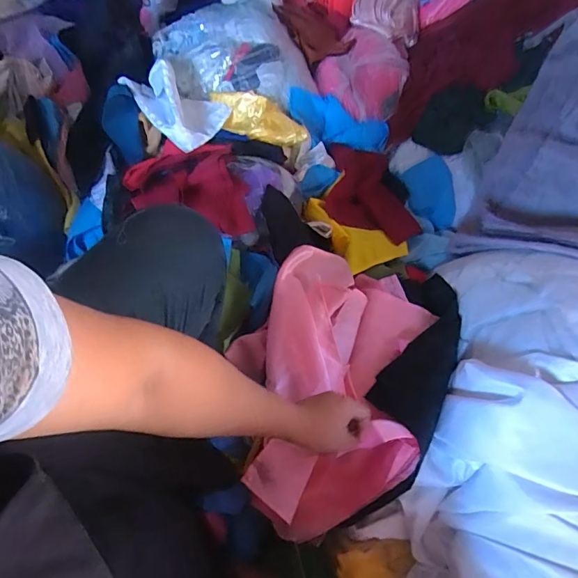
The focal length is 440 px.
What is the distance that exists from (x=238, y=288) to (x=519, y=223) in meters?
0.56

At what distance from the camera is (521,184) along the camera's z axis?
89.5cm

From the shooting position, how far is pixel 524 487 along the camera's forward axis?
54.0 cm

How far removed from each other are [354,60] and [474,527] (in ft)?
3.54

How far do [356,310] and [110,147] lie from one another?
0.69 metres

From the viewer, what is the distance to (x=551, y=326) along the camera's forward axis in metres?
0.63

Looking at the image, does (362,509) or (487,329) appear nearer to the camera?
(362,509)

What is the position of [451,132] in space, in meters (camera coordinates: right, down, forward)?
(0.389, -0.374, 1.042)

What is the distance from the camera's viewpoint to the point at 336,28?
127.1 centimetres

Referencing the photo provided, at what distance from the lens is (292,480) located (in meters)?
0.63

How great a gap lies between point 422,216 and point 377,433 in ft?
1.85

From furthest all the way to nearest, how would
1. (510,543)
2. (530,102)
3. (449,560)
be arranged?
(530,102)
(449,560)
(510,543)

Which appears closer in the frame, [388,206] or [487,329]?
[487,329]

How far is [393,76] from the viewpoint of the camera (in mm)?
1088

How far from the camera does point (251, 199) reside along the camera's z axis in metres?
0.84

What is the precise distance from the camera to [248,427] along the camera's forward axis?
0.44m

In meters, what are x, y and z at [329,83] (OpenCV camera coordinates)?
(0.108, -0.543, 1.150)

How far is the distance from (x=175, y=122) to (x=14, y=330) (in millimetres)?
806

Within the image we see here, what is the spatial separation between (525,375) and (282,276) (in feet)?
1.30

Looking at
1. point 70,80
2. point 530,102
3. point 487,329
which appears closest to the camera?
point 487,329

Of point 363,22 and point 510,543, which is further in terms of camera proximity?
point 363,22

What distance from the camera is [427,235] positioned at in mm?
965

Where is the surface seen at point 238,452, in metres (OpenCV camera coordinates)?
(-0.074, 0.239, 0.637)
